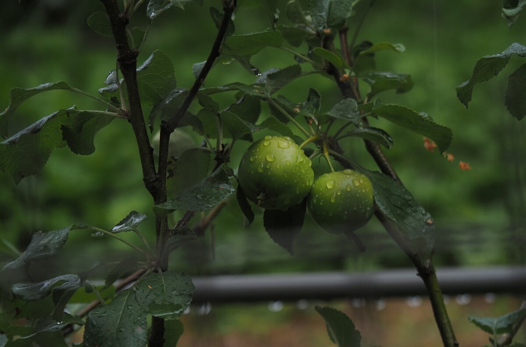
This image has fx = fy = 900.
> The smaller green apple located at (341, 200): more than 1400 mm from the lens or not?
nope
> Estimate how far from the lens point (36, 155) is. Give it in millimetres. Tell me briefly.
That's 631 mm.
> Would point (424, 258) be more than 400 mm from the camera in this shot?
yep
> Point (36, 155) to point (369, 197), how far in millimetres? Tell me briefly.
Roughly 234 mm in a straight line.
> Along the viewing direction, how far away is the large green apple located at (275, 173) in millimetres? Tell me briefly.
It's about 580 mm away.
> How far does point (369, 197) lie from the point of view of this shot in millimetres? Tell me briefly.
Around 609 mm.
